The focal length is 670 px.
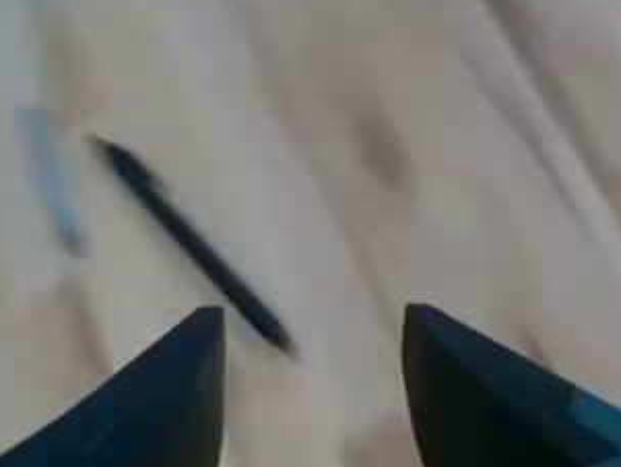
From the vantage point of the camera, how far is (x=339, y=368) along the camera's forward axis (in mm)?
274

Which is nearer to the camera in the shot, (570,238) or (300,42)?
(570,238)

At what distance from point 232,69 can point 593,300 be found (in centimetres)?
18.4

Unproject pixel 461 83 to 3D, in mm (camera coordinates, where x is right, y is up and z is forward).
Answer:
(61, 62, 279)

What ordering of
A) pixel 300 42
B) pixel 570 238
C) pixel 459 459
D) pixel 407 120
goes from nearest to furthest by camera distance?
1. pixel 459 459
2. pixel 570 238
3. pixel 407 120
4. pixel 300 42

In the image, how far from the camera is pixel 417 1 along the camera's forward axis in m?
0.291

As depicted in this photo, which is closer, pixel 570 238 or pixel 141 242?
pixel 570 238

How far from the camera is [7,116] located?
1.157ft

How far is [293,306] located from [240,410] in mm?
49

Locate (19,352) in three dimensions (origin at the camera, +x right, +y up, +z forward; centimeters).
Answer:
(-14.5, -5.9, 32.3)

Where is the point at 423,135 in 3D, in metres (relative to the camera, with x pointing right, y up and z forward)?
(0.046, 0.041, 0.280)

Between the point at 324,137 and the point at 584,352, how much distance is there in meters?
0.133

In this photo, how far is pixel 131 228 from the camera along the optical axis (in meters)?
0.315

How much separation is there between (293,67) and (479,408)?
24.5cm

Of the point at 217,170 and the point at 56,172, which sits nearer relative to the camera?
the point at 217,170

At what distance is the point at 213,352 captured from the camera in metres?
0.088

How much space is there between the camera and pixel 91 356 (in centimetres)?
30.9

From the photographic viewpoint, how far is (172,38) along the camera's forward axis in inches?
12.89

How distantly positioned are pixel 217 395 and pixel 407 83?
0.218 m

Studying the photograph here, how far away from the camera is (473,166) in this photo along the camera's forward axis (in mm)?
272

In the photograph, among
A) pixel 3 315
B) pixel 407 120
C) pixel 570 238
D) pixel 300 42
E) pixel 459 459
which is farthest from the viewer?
pixel 3 315

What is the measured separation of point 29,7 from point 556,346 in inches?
12.55

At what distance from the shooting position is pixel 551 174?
0.862 feet
